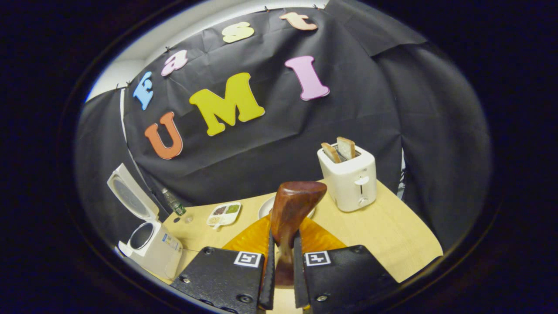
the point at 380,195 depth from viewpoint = 35.3 centimetres
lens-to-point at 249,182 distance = 82.1 centimetres
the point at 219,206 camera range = 61.7 centimetres
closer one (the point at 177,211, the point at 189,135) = The point at 177,211
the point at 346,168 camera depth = 31.0 centimetres
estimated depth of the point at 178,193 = 79.5 centimetres
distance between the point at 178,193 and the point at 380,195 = 116.1 centimetres
